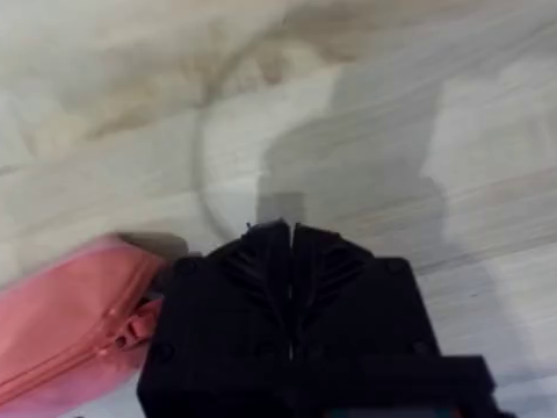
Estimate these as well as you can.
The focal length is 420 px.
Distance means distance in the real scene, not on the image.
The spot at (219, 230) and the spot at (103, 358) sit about 0.096 meters from each other.
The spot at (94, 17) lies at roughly 0.246 meters from the camera.
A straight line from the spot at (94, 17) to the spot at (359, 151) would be 0.172 meters long.
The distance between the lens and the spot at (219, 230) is 0.266 meters.
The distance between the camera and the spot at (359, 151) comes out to 0.248 meters.
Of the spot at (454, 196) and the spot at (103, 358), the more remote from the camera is the spot at (454, 196).
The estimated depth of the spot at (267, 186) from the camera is 0.257 meters.
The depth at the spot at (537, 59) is 0.230 meters.
